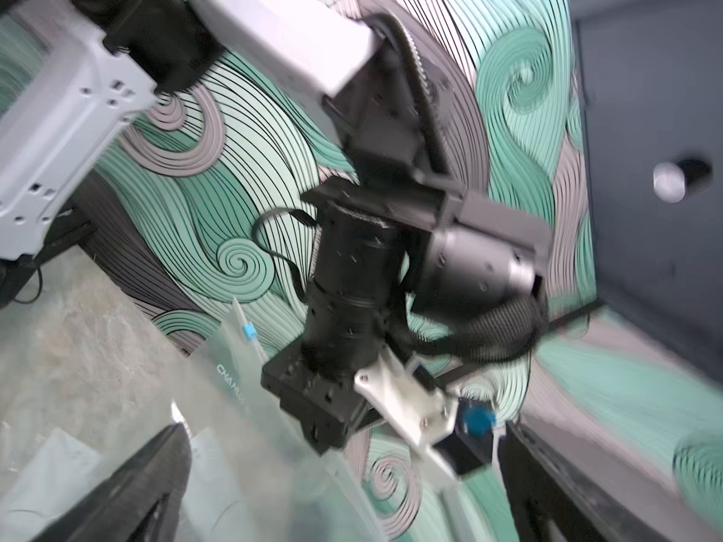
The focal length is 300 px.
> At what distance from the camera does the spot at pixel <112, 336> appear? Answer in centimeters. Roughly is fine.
About 51 centimeters
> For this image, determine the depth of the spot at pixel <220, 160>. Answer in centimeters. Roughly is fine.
About 55 centimeters
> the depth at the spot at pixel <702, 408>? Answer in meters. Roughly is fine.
About 0.66 meters
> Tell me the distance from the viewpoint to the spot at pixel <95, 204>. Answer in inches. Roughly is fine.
About 21 inches
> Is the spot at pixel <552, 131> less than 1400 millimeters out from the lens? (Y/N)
Y
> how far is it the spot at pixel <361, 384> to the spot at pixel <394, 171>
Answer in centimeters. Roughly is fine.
About 13 centimeters
